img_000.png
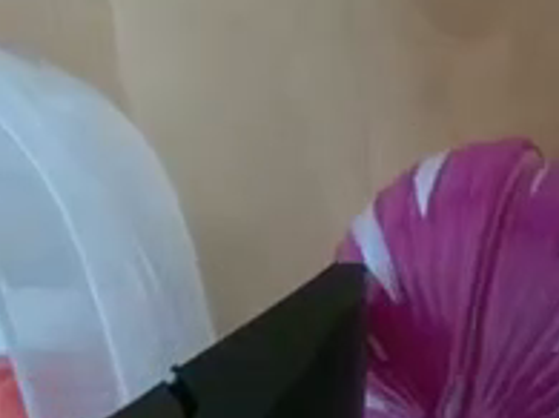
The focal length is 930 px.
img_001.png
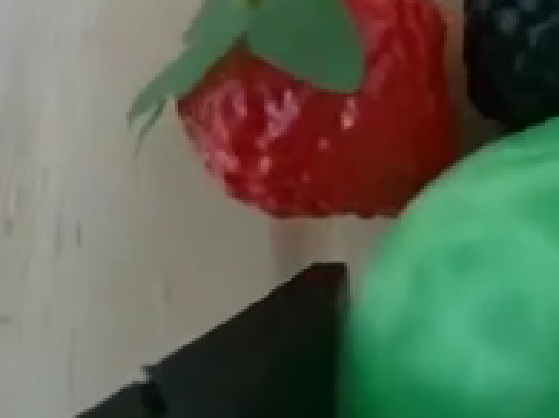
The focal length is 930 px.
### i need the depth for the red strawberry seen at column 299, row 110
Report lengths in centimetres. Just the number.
10.2

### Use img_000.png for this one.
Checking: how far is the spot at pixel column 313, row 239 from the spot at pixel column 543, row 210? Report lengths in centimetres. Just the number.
5.6

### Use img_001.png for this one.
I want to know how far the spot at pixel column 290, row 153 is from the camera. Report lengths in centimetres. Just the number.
10.4

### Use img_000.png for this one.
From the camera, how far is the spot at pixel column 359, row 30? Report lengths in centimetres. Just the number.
14.3

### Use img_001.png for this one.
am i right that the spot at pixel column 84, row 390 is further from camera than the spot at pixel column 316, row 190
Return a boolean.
True

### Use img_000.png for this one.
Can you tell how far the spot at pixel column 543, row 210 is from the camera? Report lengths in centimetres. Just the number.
10.5

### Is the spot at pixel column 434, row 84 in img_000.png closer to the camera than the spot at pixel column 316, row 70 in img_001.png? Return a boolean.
False

